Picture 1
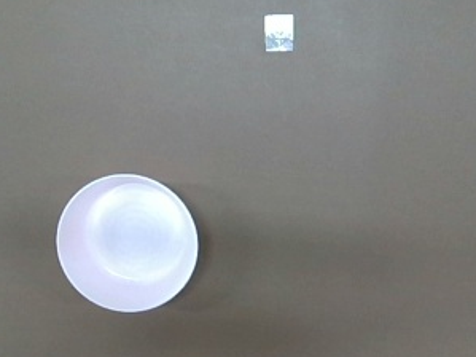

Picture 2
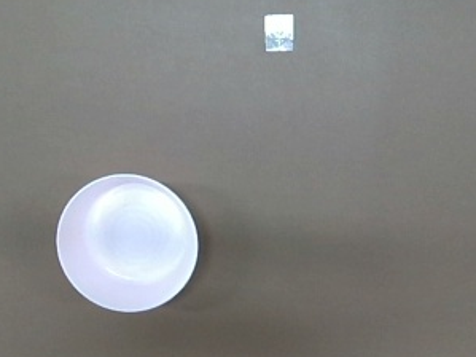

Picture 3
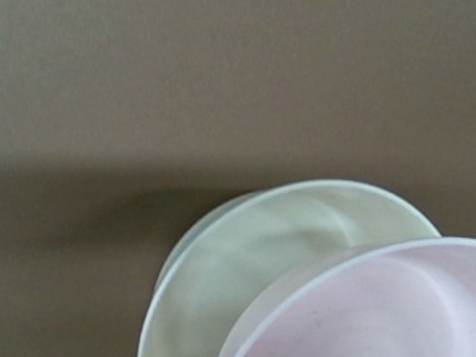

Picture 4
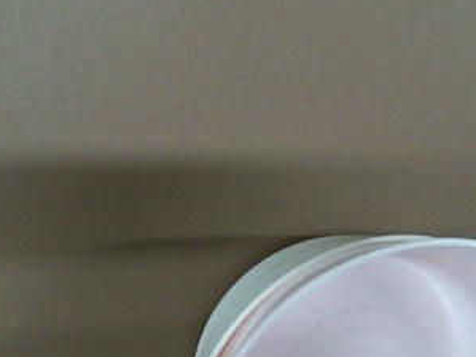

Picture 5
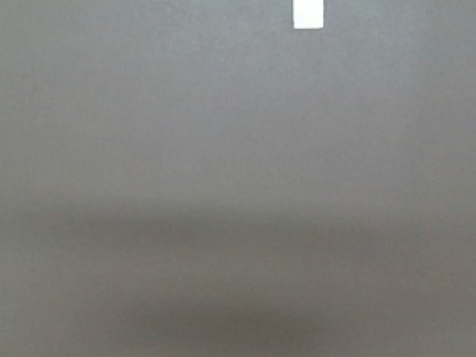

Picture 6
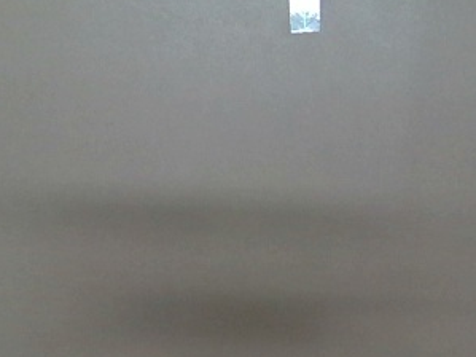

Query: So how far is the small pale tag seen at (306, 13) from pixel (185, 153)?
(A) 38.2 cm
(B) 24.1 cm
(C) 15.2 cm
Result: C
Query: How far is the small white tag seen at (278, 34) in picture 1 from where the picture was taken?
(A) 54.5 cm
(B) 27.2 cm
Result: A
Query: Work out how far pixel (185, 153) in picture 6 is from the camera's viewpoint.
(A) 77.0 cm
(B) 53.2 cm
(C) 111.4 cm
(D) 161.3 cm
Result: B
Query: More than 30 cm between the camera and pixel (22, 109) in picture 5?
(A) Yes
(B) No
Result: A
